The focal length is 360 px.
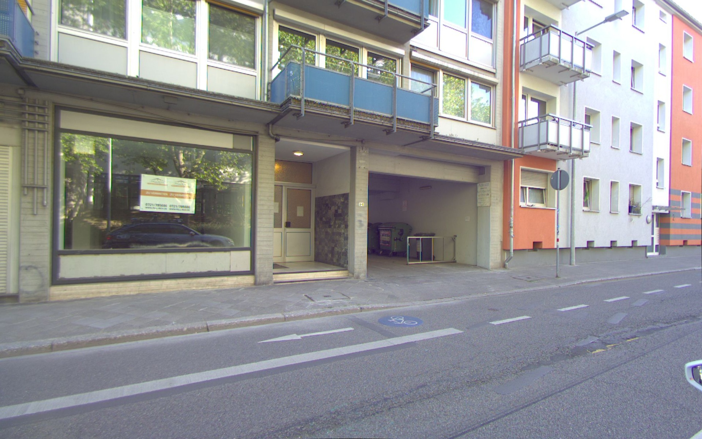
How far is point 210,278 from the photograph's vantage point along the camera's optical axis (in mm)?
7718

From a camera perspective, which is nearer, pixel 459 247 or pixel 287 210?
pixel 287 210

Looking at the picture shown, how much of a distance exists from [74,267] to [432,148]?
9049 mm

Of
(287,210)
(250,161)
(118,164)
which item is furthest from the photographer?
(118,164)

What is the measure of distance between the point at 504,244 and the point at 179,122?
1032 centimetres

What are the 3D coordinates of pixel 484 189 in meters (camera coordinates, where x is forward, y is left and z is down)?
(12.20, -4.43, -1.06)

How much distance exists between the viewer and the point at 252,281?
8.15m

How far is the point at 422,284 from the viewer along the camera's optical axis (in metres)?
8.98

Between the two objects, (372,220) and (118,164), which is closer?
(118,164)

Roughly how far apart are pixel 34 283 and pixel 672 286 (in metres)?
14.1

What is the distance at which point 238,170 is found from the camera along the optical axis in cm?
902

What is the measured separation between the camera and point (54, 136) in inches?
253

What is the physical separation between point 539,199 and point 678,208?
41.5ft

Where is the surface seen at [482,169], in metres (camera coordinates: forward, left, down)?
(12.31, -4.40, -1.74)

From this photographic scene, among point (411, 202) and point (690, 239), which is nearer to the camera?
point (411, 202)

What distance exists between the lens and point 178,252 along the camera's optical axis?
7443 mm

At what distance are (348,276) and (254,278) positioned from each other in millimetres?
2451

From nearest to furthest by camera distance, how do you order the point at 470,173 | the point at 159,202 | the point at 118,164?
the point at 159,202
the point at 470,173
the point at 118,164

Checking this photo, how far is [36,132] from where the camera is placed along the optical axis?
6.18 metres

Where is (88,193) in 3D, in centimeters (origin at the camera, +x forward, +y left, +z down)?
(1106, 814, -85)

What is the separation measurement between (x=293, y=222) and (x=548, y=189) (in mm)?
9757

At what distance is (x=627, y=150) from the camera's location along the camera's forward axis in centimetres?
1661

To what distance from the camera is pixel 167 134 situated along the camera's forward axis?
7.32 metres
